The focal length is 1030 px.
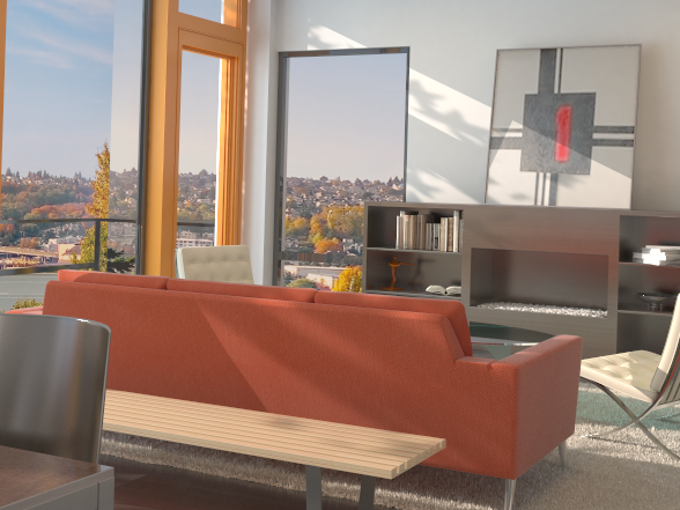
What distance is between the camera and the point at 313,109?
32.0ft

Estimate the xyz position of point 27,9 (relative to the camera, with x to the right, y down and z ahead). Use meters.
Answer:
(-2.32, -1.81, 7.46)

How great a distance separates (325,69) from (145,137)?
6.40ft

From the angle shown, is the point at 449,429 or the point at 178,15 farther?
the point at 178,15

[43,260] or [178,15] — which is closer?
[43,260]

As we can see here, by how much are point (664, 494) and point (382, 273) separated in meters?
4.83

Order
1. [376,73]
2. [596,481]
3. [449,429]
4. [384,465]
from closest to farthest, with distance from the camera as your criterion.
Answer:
[384,465], [449,429], [596,481], [376,73]

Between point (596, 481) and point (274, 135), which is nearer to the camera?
point (596, 481)

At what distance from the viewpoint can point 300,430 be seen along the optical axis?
395cm

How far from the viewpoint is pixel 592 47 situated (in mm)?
8313

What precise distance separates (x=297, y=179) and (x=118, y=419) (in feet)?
19.7

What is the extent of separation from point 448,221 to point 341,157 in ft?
5.31

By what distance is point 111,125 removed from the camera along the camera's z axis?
840 centimetres

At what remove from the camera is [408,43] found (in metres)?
9.19

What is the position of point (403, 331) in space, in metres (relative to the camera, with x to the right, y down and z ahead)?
(0.25, 0.30, 4.05)

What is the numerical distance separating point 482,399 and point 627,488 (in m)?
0.95

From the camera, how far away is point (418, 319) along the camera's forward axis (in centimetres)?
401

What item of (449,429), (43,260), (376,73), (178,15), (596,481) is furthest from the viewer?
(376,73)

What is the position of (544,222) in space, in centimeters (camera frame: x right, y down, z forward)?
(159, -26, 802)

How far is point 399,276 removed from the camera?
9.19m

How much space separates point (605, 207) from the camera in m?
8.11

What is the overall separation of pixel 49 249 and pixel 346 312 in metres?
4.34

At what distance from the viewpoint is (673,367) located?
195 inches
